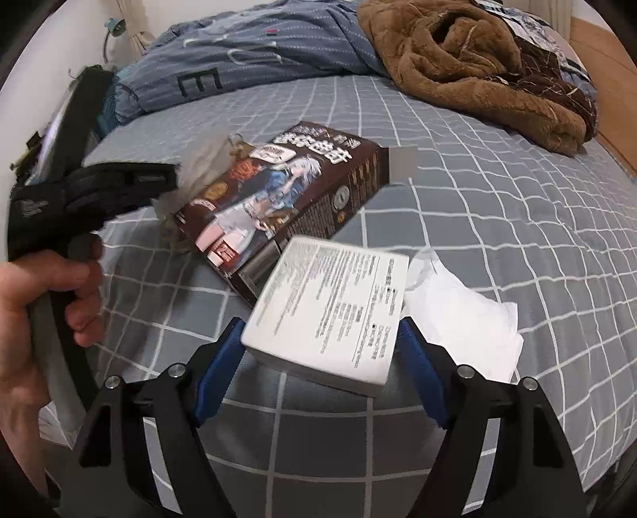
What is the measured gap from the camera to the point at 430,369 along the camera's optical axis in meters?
0.07

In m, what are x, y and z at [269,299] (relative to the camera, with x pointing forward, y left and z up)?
(0.118, 0.027, -0.020)

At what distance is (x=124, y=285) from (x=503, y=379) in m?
0.31

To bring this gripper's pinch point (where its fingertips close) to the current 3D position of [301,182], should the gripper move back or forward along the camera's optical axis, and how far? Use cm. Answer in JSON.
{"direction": "forward", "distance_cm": 2.5}

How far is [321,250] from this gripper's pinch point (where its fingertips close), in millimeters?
42

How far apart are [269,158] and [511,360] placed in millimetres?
219

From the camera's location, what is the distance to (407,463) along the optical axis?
8.7 centimetres

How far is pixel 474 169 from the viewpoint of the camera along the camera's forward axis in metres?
0.24

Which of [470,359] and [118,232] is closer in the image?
[470,359]

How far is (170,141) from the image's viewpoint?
1.239ft

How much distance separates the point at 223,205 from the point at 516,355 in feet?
0.70

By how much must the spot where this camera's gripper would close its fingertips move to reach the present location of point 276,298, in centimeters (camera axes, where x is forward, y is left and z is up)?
(-1.1, 2.5, 1.7)

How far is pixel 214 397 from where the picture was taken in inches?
2.56

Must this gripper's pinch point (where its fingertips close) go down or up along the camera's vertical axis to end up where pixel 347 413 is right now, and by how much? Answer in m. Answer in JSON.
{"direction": "down", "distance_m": 0.044}

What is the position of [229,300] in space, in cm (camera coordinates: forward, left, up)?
(16.2, 6.7, -2.9)

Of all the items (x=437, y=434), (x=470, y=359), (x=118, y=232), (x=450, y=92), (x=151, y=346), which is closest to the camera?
(x=437, y=434)

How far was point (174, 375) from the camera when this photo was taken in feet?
0.21

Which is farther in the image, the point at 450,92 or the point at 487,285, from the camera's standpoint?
the point at 450,92

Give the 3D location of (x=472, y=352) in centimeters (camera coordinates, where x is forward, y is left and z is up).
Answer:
(11.8, -8.7, -5.5)

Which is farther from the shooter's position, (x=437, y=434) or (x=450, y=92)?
(x=450, y=92)

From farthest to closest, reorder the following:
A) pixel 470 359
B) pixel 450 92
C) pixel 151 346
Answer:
pixel 450 92
pixel 151 346
pixel 470 359

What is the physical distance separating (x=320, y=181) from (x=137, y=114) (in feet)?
3.27

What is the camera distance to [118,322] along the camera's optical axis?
5.97 inches

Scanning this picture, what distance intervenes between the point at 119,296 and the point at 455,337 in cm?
27.1

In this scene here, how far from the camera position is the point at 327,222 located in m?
0.17

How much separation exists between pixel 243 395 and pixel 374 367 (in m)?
0.08

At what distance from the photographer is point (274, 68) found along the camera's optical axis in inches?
20.67
